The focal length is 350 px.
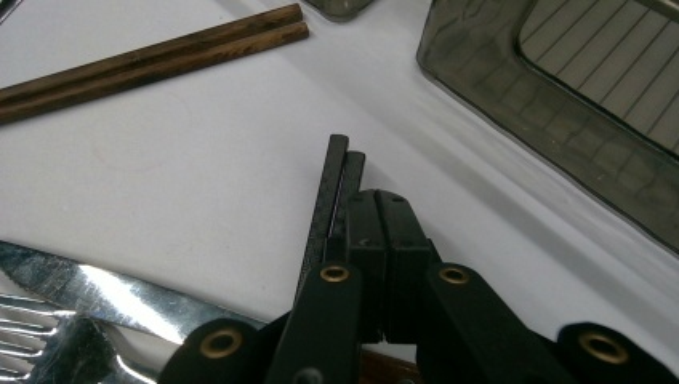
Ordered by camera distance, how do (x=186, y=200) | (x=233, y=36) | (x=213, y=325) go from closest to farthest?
1. (x=213, y=325)
2. (x=186, y=200)
3. (x=233, y=36)

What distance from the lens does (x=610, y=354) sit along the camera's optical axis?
0.052m

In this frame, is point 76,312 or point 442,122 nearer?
point 76,312

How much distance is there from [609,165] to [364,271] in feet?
0.321

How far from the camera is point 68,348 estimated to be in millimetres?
104

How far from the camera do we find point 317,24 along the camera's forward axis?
16.3 centimetres

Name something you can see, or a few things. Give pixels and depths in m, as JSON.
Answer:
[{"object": "steel table knife", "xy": [96, 292], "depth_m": 0.111}]

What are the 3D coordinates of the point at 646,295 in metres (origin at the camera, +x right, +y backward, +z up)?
(0.100, -0.112, -0.034)

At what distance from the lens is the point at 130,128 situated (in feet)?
0.460

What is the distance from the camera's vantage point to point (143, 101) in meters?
0.146

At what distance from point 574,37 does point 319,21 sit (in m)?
0.117

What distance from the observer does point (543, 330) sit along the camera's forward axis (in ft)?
0.356

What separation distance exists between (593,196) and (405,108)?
7.7cm

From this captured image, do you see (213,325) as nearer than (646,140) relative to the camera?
Yes

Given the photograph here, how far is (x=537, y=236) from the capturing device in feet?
0.399

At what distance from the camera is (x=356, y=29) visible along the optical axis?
16.2 cm

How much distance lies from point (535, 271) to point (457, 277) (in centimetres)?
6.5

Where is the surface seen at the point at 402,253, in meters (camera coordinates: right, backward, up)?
(0.013, -0.071, -0.013)
